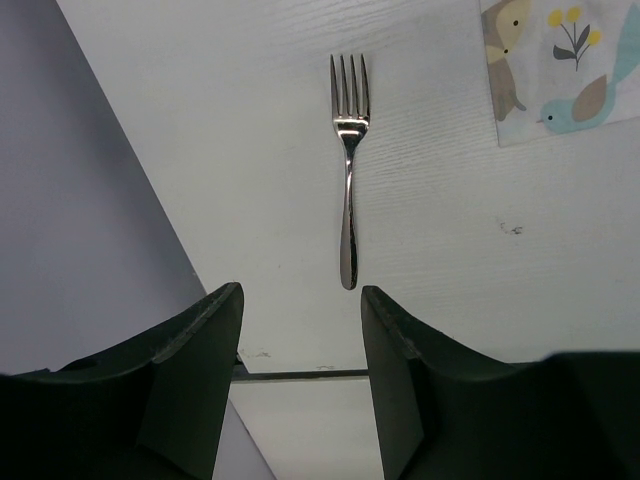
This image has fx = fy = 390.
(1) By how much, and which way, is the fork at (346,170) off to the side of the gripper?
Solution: 2.7cm right.
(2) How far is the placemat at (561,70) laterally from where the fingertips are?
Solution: 15.1cm right.
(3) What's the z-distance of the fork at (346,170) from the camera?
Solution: Approx. 29.2cm.
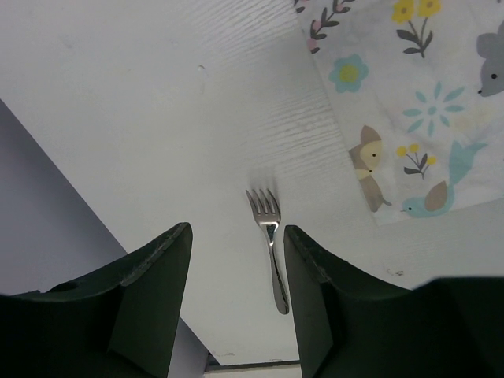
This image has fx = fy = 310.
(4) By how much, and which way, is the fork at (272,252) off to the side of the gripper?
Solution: 2.9cm right.
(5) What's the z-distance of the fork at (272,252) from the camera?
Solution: Approx. 31.9cm.
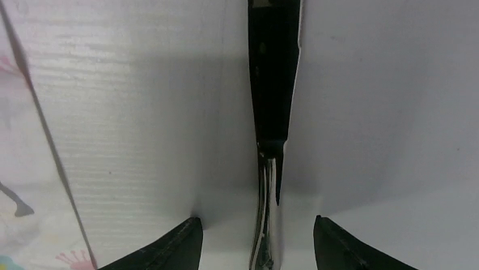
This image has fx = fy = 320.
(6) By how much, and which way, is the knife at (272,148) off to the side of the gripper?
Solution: 0.6cm right.
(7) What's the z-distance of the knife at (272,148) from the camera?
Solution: Approx. 12.0cm.
